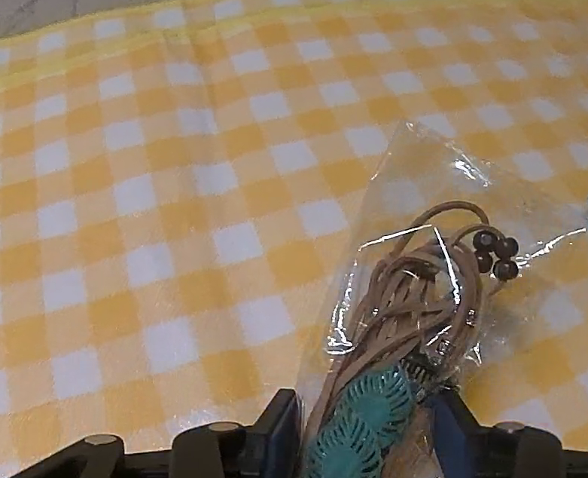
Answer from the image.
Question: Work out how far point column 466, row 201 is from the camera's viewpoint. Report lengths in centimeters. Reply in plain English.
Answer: From the viewpoint of this photo, point column 466, row 201 is 25.3 cm away.

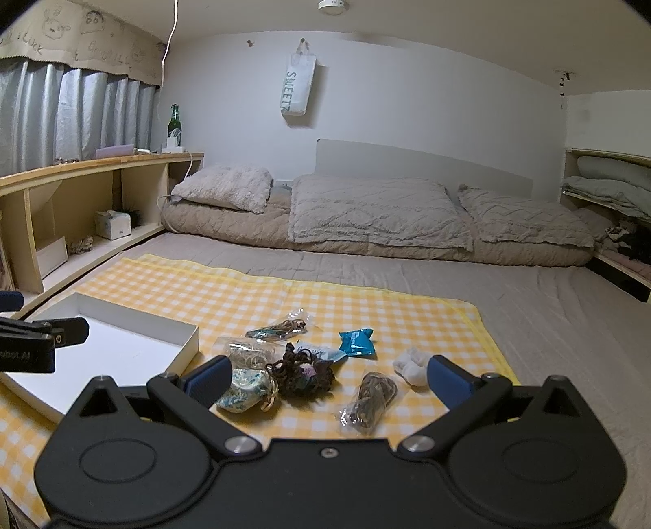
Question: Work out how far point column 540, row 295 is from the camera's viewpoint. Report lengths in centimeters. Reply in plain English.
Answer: From the viewpoint of this photo, point column 540, row 295 is 83.4 cm away.

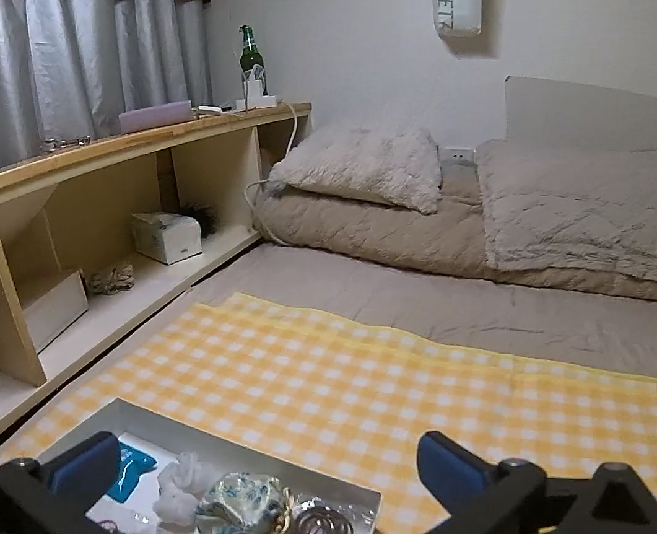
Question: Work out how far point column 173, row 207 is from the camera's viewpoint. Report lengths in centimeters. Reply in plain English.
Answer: From the viewpoint of this photo, point column 173, row 207 is 116.1 cm away.

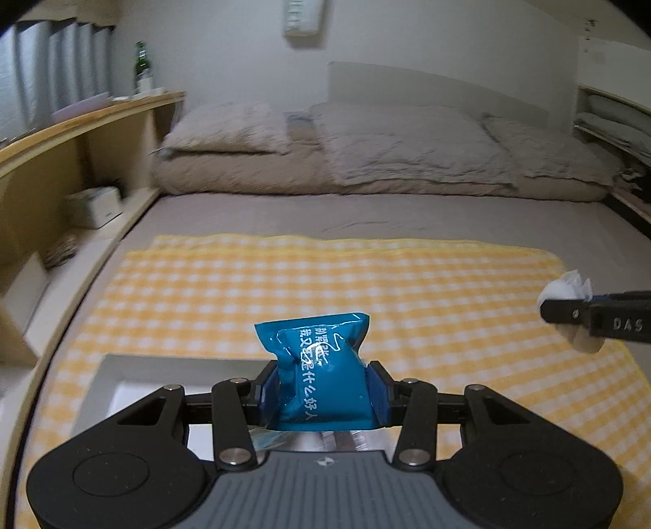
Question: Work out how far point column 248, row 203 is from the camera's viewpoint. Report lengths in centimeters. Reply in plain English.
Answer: From the viewpoint of this photo, point column 248, row 203 is 76.3 cm away.

